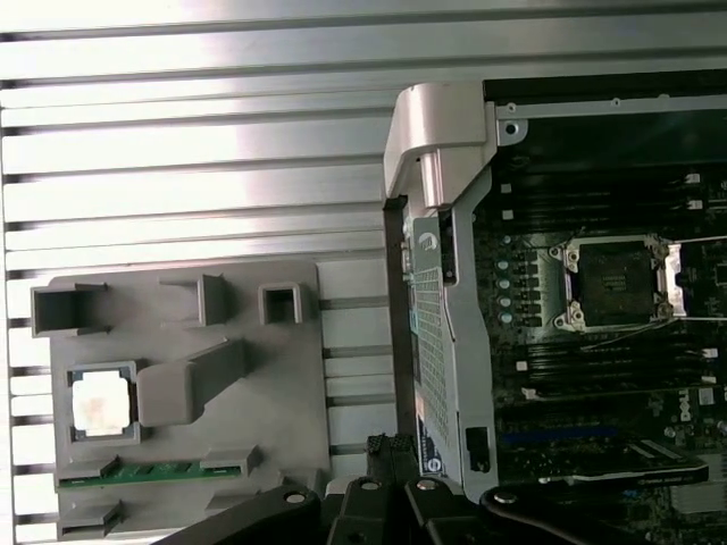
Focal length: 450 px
Q1. Along the viewing direction, how far away is the fixture at (274, 387)?
A1. 36 cm

Q2. Is point (322, 165) more than 90 cm from where the picture was taken?
A2. no

Q3. Let me know the depth of the cpu at (100, 402).
A3. 34 cm

Q4. Give the depth of point (372, 95) relative to the camera.
A4. 38 cm

Q5. I need to know: is point (588, 462) over 22 cm from the camera?
A5. yes

Q6. How long would a straight line from the fixture at (274, 387) to the cpu at (100, 402) be?
A6. 13 cm

